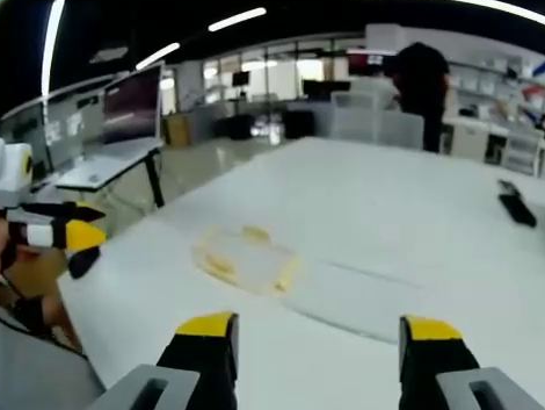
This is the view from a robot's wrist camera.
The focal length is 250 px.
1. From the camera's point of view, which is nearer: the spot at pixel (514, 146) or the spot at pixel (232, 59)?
The spot at pixel (514, 146)
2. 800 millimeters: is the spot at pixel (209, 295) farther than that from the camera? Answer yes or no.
No
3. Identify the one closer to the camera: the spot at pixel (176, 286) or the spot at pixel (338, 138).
The spot at pixel (176, 286)
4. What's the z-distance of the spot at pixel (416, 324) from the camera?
~80 millimeters
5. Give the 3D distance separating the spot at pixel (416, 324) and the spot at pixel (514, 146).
~3238 millimeters
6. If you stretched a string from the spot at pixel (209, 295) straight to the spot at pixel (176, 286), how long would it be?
~64 millimeters
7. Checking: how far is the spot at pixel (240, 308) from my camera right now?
~314 millimeters
